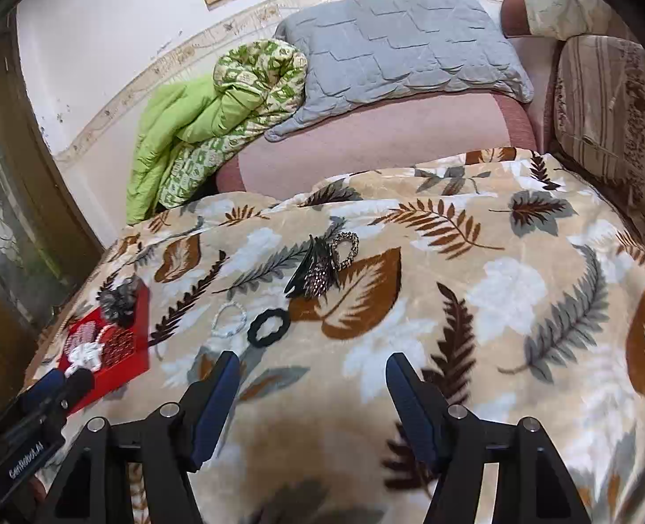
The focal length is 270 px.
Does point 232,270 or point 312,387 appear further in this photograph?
point 232,270

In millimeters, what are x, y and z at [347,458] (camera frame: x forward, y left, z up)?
(165, -21, -147)

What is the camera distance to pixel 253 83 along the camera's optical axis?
19.13 inches

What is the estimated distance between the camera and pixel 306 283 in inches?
12.18

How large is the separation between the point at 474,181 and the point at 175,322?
56.9cm

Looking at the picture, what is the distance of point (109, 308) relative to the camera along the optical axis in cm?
37.8

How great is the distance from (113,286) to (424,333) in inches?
27.56

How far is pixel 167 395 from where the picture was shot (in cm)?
25.9

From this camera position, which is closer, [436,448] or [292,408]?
[436,448]

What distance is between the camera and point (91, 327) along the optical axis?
0.381 meters

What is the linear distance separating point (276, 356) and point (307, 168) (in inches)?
16.53

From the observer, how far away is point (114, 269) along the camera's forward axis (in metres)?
0.603

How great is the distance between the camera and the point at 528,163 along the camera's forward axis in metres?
0.432

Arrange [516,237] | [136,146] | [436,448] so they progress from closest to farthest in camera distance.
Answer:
1. [436,448]
2. [516,237]
3. [136,146]

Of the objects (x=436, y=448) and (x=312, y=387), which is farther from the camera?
(x=312, y=387)

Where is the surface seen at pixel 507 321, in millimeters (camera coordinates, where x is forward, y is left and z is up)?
(219, -183, -54)

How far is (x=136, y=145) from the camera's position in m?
0.685

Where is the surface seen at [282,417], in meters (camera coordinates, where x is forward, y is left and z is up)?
(0.201, 0.033, -0.131)

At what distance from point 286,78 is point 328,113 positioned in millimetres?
129

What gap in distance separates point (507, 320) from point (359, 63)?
1.830 ft

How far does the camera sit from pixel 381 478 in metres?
0.146

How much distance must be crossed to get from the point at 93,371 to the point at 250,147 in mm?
565

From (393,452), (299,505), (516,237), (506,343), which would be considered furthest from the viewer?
(516,237)
